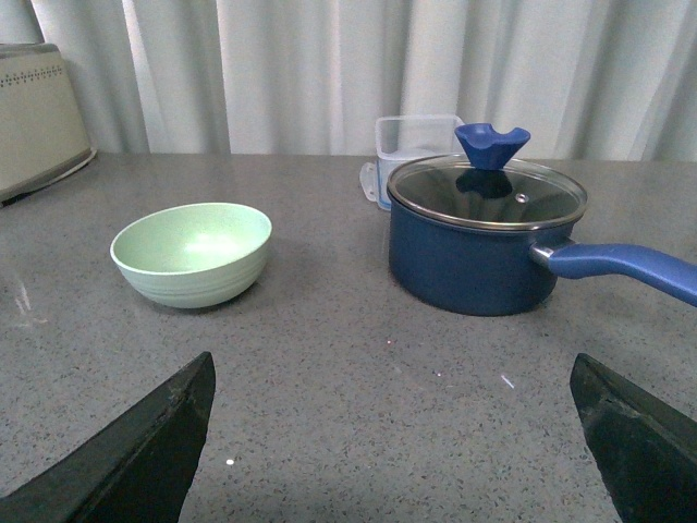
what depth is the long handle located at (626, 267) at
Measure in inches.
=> about 10 in
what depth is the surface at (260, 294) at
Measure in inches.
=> about 15 in
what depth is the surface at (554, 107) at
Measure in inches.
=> about 28 in
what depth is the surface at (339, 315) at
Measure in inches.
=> about 14 in
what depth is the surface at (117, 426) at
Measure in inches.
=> about 3 in
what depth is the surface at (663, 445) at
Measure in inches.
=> about 3 in
